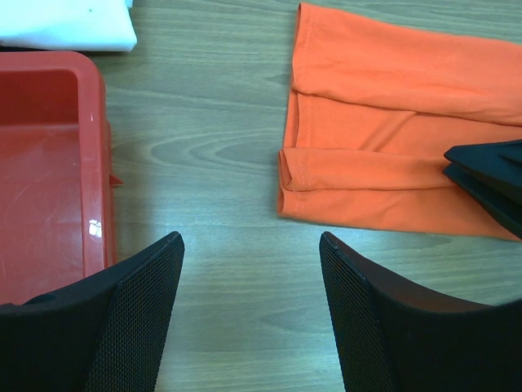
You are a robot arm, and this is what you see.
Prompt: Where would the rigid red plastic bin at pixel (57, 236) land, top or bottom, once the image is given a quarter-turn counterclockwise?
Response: bottom

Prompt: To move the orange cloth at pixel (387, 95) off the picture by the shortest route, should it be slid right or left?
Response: right

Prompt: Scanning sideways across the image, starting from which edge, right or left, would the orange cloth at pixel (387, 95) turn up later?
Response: left

